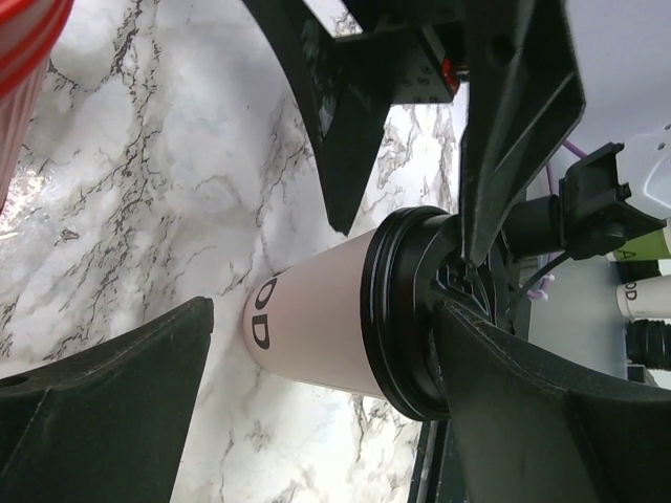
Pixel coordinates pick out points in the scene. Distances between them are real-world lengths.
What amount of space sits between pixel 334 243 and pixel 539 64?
0.175 m

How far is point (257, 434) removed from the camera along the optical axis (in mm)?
227

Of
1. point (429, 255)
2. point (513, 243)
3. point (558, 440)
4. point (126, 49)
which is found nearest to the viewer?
point (558, 440)

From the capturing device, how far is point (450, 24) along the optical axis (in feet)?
0.568

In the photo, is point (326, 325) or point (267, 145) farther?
point (267, 145)

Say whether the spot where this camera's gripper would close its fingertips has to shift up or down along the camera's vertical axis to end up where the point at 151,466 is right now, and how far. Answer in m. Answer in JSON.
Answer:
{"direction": "down", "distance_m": 0.034}

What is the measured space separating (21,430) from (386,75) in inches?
7.75

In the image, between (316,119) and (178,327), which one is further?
(316,119)

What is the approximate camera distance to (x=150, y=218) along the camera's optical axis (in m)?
0.208

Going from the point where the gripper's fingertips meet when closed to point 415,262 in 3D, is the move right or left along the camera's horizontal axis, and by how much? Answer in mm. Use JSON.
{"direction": "right", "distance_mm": 34}

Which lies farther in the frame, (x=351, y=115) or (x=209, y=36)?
(x=209, y=36)

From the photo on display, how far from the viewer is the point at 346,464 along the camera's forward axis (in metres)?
0.266

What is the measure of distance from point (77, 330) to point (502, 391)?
0.174m

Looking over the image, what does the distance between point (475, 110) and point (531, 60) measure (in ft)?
0.113

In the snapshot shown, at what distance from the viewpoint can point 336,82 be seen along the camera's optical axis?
19.1 cm

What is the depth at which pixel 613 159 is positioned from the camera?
1.197ft

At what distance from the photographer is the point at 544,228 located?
41.9 centimetres

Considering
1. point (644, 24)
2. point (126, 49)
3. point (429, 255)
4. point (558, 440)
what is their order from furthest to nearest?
point (644, 24), point (126, 49), point (429, 255), point (558, 440)

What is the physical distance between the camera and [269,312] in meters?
0.206

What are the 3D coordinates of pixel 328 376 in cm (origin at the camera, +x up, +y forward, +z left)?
(-5.2, 17.6, 0.4)

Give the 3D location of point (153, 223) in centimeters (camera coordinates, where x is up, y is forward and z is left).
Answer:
(1.7, 20.9, 9.4)

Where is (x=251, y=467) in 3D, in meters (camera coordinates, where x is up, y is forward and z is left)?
(-0.115, 0.221, 0.047)

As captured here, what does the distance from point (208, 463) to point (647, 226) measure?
0.396 metres

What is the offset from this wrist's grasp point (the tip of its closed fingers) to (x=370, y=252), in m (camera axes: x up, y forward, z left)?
(0.020, 0.004, -0.018)

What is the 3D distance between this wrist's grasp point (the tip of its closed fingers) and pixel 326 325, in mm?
19

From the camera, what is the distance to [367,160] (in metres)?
0.219

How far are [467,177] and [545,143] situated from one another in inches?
1.76
